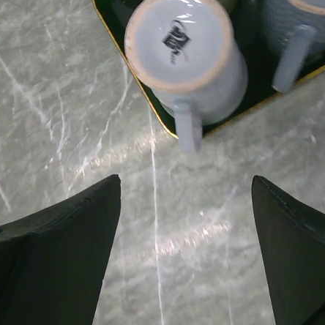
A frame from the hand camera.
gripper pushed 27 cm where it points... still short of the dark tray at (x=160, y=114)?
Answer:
no
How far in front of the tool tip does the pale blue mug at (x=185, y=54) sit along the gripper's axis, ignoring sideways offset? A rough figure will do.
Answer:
It's 3 in.
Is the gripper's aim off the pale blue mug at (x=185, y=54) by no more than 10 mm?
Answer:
no
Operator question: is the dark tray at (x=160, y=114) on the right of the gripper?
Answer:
no
